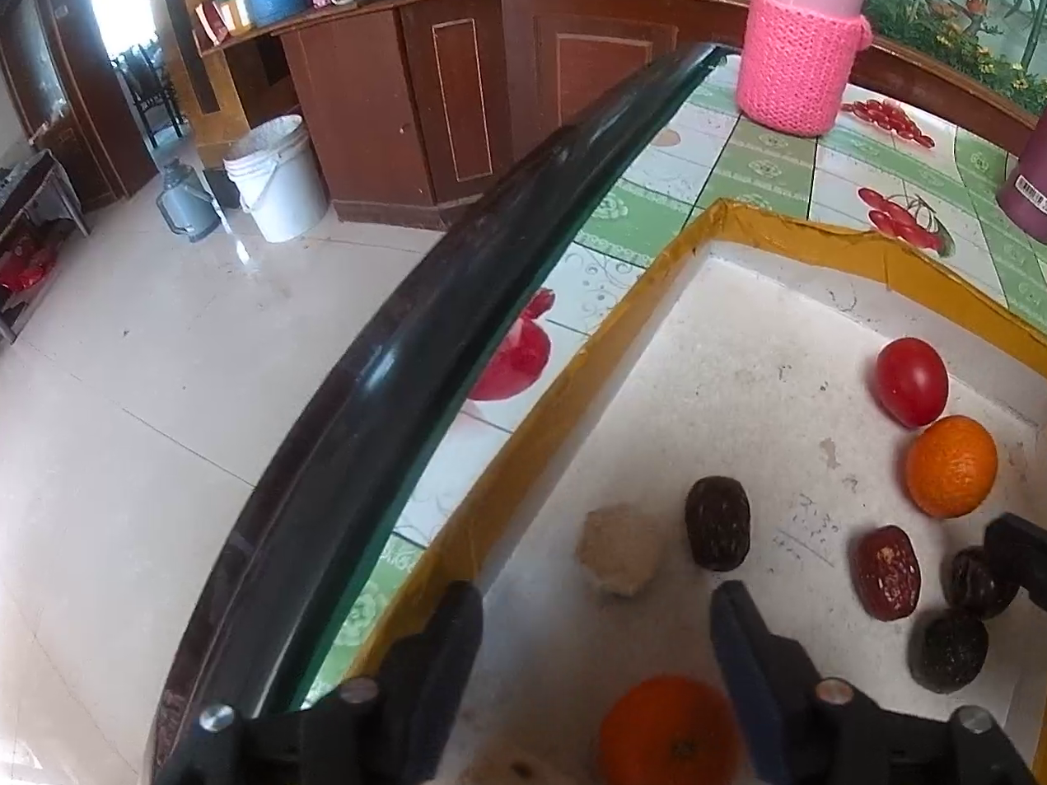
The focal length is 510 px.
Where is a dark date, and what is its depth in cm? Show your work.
Pixel: (719, 525)
Endpoints: (717, 475), (717, 572)
Span in the image = 572 − 475 = 97 px
Real span ≈ 2.7 cm
Depth = focal length × real span / span in the image = 510 × 2.7 / 97 = 14.2 cm
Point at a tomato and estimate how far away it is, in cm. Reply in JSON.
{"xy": [913, 382], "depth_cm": 15.0}
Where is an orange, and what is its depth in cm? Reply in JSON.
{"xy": [668, 743], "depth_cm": 9.8}
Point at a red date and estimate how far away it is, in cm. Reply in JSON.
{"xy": [886, 574], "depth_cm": 12.9}
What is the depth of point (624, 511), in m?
0.137
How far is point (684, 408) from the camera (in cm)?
16.9
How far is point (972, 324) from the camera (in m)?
0.156
